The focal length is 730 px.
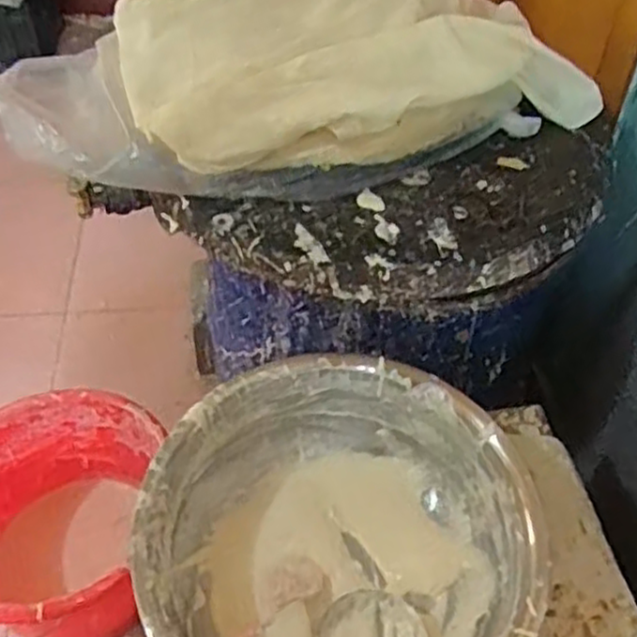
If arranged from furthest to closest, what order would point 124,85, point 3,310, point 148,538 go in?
point 3,310
point 124,85
point 148,538

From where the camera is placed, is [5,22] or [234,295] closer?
[234,295]

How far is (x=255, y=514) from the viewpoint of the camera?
0.865 meters

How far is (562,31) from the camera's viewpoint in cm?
192.7

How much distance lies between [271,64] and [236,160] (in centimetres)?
12.7

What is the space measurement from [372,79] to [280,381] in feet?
1.168

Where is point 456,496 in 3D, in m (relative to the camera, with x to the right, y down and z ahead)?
(0.159, 0.205, 0.850)

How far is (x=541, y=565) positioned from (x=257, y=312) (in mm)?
509

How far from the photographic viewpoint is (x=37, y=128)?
2.836 ft

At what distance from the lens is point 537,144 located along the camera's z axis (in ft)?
3.000

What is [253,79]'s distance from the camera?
0.838m

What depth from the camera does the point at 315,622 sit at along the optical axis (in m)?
0.757

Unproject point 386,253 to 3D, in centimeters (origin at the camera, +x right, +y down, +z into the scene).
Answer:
(7.6, -7.2, 81.3)

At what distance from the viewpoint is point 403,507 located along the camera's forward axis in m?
0.853

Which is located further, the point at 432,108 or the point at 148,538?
the point at 432,108

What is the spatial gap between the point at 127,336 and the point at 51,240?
29.7 centimetres

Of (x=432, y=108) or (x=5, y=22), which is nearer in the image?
(x=432, y=108)

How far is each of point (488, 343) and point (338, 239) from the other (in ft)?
0.939

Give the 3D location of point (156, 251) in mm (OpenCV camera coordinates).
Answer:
(-381, -158, 1736)

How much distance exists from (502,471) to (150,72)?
634 millimetres

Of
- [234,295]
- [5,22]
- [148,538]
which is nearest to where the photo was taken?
[148,538]

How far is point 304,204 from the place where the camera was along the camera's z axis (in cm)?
84.2

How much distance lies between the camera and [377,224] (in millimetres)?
837
